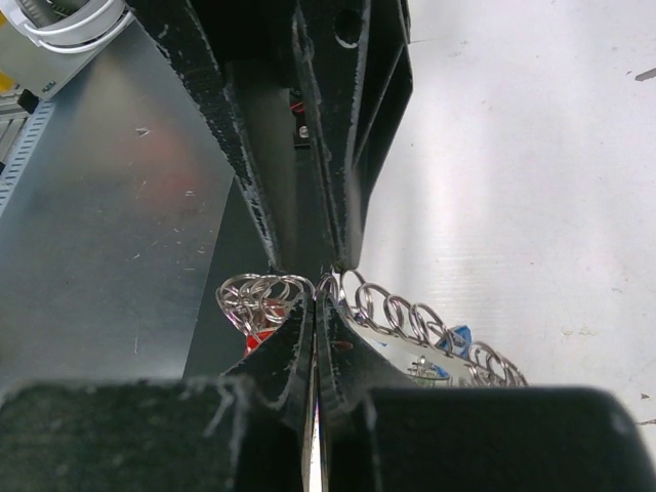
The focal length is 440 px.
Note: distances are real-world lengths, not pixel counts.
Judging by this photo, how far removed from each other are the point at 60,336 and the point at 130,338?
3.45 inches

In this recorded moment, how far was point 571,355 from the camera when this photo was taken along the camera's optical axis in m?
0.325

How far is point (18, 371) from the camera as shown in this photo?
0.446 meters

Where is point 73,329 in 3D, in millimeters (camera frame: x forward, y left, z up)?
(453, 266, -87)

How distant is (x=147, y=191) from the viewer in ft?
1.703

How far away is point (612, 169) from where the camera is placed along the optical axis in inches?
15.17

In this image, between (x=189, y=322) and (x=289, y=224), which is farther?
(x=189, y=322)

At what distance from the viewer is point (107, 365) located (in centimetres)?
42.2

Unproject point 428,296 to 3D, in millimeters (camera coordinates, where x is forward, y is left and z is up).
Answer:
(372, -84, -43)

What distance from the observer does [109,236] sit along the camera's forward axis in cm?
50.2

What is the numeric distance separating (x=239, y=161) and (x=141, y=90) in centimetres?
55.9

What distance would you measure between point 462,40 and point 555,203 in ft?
0.763

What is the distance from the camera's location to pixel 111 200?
1.732 ft

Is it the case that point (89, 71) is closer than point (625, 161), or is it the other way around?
point (625, 161)

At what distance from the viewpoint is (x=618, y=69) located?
0.433 metres

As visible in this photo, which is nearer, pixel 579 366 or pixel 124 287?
pixel 579 366

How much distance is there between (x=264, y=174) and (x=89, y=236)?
1.453ft
